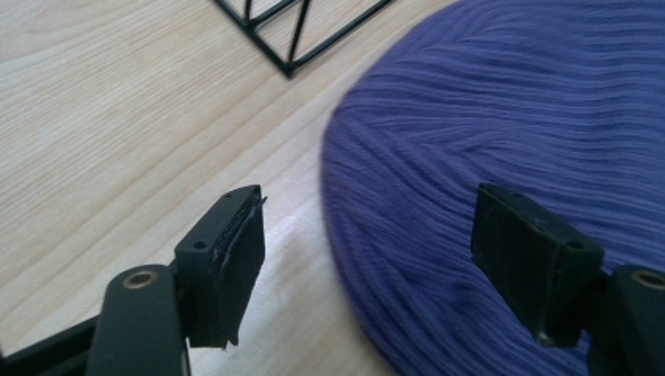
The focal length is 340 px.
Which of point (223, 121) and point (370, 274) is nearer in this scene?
point (370, 274)

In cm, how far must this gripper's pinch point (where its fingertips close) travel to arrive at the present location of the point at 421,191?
3.4

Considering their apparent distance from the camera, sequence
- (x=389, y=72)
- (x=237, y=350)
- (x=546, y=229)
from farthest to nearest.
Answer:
(x=389, y=72) → (x=237, y=350) → (x=546, y=229)

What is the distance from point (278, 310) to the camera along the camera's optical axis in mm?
131

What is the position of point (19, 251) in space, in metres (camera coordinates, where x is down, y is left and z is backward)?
(0.026, 0.126, -0.137)

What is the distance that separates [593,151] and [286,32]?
14.8 cm

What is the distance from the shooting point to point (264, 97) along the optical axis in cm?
15.8

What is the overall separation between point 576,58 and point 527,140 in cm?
4.8

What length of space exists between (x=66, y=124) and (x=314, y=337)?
145mm

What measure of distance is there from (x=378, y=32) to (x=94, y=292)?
170 mm

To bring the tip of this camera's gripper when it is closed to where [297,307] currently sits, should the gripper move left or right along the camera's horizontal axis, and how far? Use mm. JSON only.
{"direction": "left", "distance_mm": 24}

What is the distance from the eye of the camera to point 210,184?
145 mm

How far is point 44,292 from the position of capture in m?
0.13

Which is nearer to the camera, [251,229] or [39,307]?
[251,229]

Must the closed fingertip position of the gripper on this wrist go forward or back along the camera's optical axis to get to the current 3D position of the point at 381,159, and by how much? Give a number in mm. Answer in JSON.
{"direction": "forward", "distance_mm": 27}

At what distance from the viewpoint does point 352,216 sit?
5.34 inches

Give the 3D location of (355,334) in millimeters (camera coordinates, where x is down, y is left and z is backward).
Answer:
(56, -9, -128)

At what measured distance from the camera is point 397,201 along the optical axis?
13.5cm

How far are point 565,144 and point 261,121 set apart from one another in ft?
0.43

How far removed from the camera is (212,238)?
2.75 inches

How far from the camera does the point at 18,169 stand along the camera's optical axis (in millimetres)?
147

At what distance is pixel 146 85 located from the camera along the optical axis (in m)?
0.16

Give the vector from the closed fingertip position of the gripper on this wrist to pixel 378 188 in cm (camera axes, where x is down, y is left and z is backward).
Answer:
(-0.6, -0.9, -2.5)

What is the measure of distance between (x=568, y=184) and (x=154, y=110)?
18.2 centimetres

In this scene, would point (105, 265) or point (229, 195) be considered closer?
point (229, 195)

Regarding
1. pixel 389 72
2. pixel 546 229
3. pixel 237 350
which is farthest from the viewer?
pixel 389 72

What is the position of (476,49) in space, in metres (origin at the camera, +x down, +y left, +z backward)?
(-0.060, -0.063, -0.147)
